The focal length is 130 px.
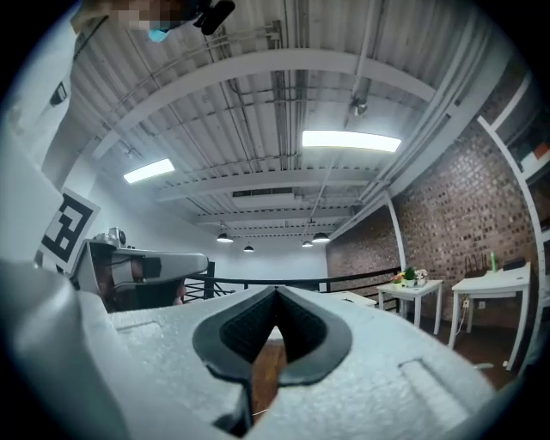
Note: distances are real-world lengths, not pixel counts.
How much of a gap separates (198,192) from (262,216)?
7.104 feet

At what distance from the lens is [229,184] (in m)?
2.49

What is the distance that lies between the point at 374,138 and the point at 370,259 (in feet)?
10.45

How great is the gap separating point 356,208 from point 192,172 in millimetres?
4695

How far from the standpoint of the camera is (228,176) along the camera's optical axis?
257.0 centimetres

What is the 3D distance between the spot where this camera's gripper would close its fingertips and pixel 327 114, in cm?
206.4

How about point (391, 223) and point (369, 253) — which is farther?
point (369, 253)

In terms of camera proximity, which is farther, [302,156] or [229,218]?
[229,218]

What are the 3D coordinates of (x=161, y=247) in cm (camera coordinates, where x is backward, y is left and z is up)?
(-305.7, 334.1, -73.4)

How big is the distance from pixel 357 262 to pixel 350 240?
34.38 inches

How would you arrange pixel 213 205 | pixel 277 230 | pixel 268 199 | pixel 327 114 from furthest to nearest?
pixel 277 230, pixel 213 205, pixel 268 199, pixel 327 114

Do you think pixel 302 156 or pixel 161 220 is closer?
pixel 302 156

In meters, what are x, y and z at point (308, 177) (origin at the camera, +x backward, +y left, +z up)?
(-2.375, -0.597, 0.845)

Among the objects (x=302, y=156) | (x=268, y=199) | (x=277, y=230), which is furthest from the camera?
(x=277, y=230)

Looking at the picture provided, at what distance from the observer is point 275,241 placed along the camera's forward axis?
587.7 centimetres

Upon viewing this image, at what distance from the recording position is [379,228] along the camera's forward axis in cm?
273.5

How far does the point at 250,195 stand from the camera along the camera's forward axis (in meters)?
2.81

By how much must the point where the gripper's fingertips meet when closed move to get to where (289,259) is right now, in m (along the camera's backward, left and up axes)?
(-5.693, -0.575, -1.640)

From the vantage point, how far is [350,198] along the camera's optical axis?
3.00 m

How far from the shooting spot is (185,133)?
1.52m

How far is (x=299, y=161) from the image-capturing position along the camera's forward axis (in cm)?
228.2

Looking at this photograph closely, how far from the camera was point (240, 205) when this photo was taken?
10.428 feet

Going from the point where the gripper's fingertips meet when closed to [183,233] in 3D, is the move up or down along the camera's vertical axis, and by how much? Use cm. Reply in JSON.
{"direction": "down", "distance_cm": 33.7}

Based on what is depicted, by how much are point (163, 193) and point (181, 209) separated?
1191 millimetres

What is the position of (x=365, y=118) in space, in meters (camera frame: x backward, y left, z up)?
(-1.327, -1.243, 1.452)

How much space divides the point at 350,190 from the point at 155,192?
5173mm

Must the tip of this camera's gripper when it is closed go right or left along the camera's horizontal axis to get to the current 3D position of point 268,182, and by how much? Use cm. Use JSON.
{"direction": "left", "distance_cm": 14.6}
